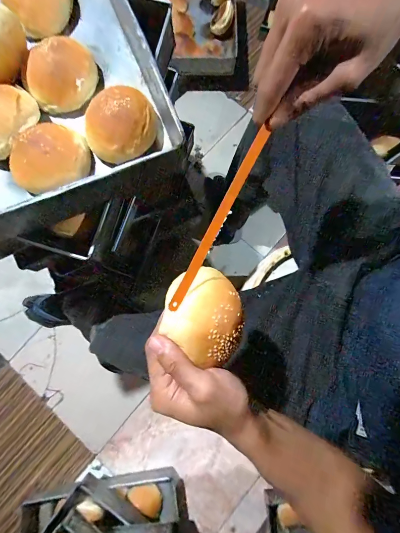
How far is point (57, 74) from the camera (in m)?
0.348
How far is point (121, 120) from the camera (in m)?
0.332
